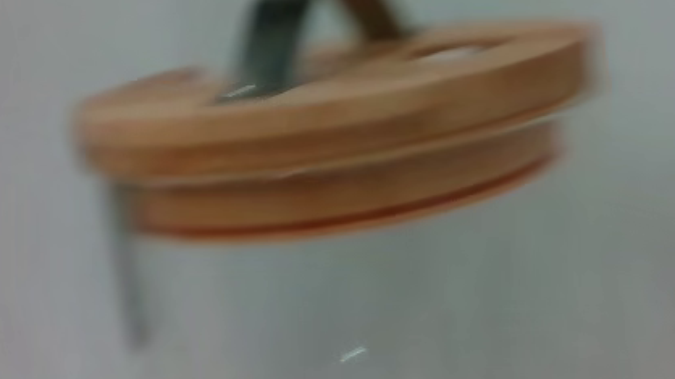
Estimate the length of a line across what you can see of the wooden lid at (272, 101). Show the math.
Actual span ≈ 14.8 cm
Opposite edges: (76, 126), (587, 63)
Apparent span = √((587 - 76)² + (126 - 63)²) = 515 px
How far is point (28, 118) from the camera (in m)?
0.71
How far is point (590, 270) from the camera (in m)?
0.45
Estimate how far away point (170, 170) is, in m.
0.26
